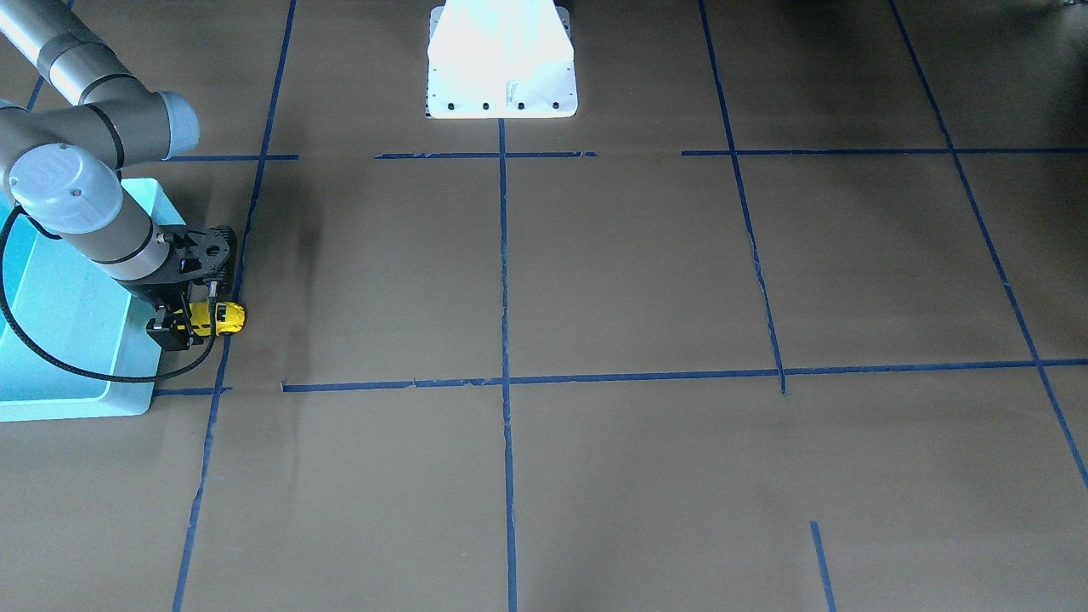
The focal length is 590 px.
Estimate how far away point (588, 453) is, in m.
0.80
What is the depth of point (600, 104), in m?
1.05
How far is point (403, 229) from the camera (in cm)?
92.9
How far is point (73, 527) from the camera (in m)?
0.73
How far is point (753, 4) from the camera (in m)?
1.18
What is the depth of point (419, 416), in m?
0.81
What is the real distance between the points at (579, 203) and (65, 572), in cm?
84.5
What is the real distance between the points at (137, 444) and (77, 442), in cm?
7.9
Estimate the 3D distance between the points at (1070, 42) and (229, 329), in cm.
164.4
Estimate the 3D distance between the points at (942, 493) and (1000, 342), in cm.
27.1
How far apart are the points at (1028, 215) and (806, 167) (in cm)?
37.9
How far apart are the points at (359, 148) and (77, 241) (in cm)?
48.1
